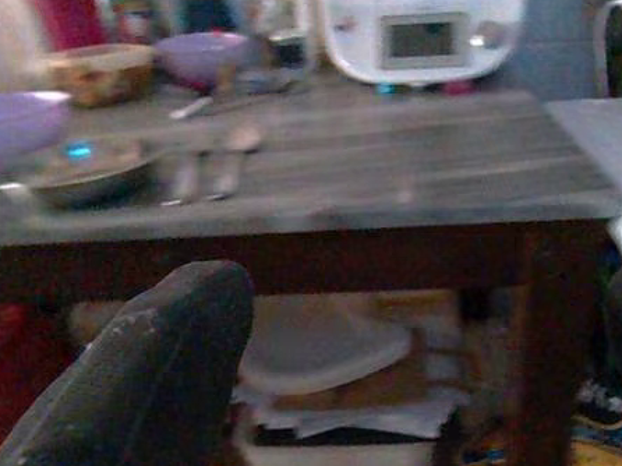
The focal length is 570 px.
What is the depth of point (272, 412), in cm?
88.6
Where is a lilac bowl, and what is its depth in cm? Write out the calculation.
Position in the image: (194, 57)
Endpoints: (161, 61), (246, 61)
Size in pixels = 246 - 161 = 85 px
True size ≈ 12.3 cm
Depth = focal length · true size / size in pixels = 570 · 12.3 / 85 = 82.5 cm
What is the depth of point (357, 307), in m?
1.012
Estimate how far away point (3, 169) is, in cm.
51.9
